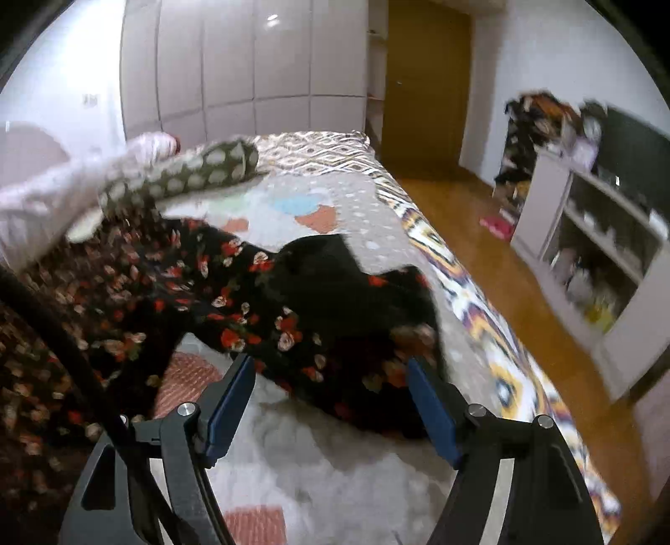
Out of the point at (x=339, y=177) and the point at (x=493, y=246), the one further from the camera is the point at (x=493, y=246).
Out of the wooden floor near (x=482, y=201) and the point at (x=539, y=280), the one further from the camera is the wooden floor near (x=482, y=201).
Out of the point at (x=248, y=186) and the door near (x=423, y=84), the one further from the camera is the door near (x=423, y=84).
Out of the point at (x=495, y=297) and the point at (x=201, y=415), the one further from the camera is the point at (x=495, y=297).
